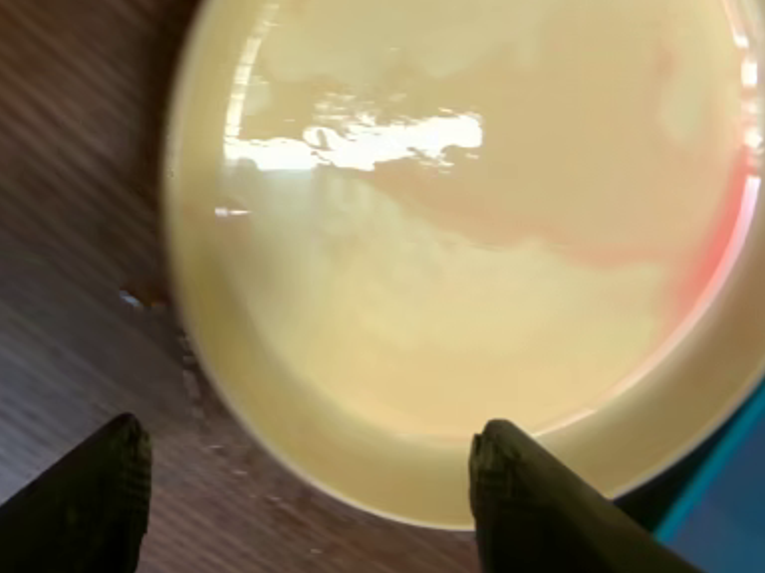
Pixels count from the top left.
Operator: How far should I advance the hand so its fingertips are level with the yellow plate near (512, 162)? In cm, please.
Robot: About 10 centimeters
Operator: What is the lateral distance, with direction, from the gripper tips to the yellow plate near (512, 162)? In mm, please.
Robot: Right 56 millimeters
